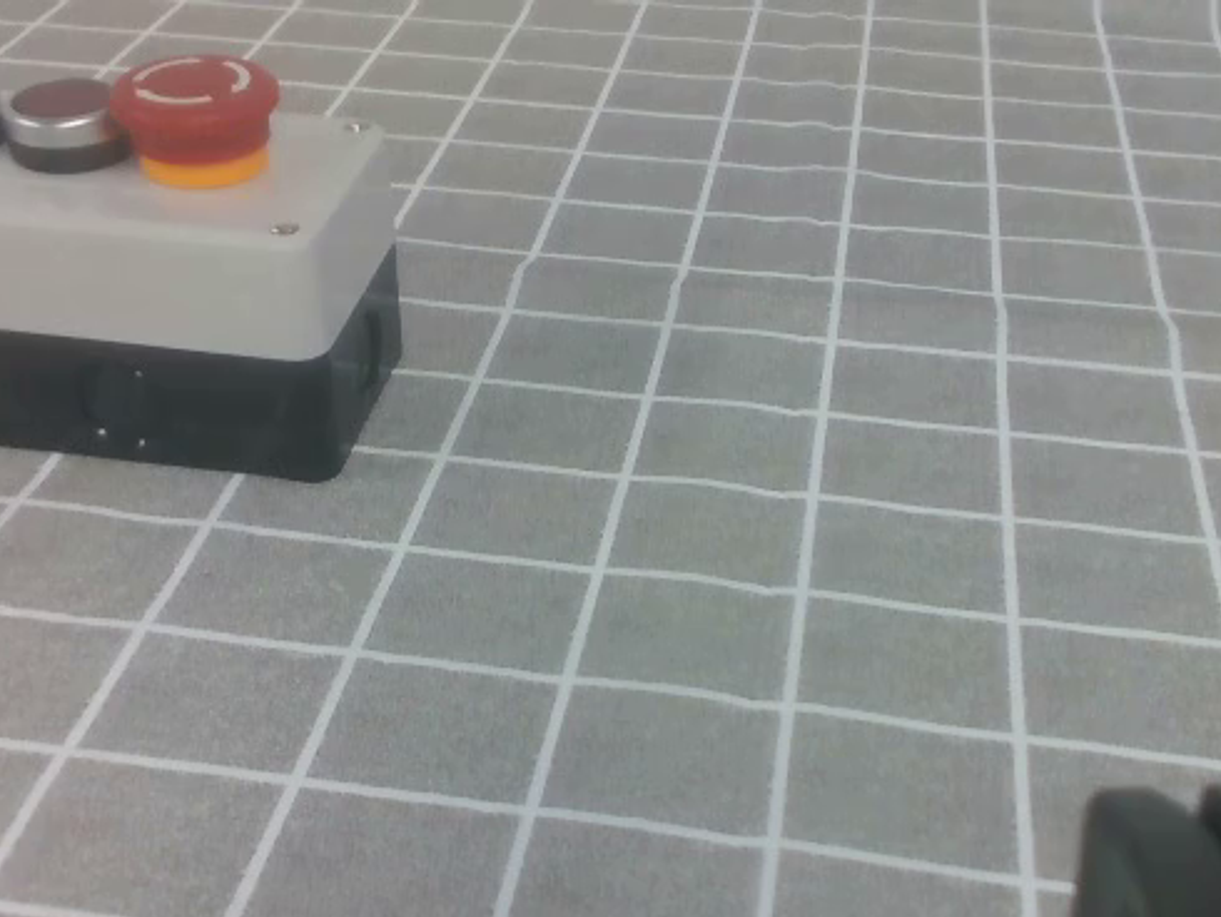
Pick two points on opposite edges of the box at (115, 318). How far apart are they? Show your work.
Actual size ≈ 9.1 cm
Edge pixels: (115, 85), (115, 457)
Size in pixels = 457 − 85 = 372 px
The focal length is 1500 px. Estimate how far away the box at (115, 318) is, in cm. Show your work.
Distance from the camera = focal length × actual size ÷ size in pixels = 1500 × 9.1 ÷ 372 = 36.7 cm
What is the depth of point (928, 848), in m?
0.292
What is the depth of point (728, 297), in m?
0.459
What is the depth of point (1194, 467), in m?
0.392
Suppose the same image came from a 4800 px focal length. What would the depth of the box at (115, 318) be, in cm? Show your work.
Distance from the camera = focal length × actual size ÷ size in pixels = 4800 × 9.1 ÷ 372 = 117.4 cm
